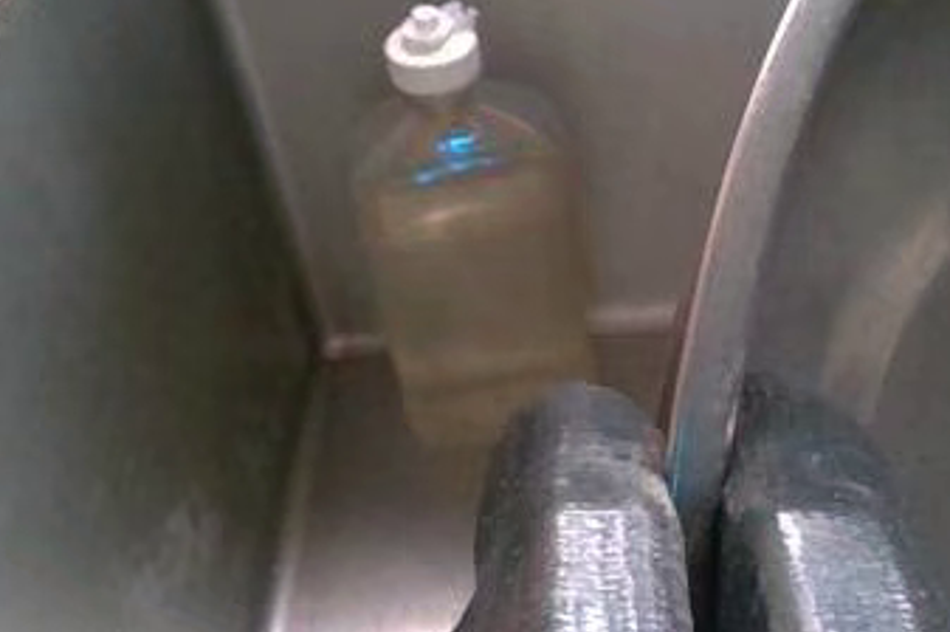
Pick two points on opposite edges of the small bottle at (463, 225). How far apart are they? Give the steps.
Physical size ≈ 7.4 cm
Endpoints: (363, 248), (574, 200)
Size in the image = √((574 − 363)² + (248 − 200)²) = 216 px
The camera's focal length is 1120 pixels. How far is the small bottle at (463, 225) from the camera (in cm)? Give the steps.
Distance from the camera = focal length × physical size / size in the image = 1120 × 7.4 / 216 = 38.4 cm
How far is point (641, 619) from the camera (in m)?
0.064
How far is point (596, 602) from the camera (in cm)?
6.5
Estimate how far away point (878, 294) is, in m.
0.143
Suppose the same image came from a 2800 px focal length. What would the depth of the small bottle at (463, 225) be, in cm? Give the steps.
Distance from the camera = focal length × physical size / size in the image = 2800 × 7.4 / 216 = 95.9 cm
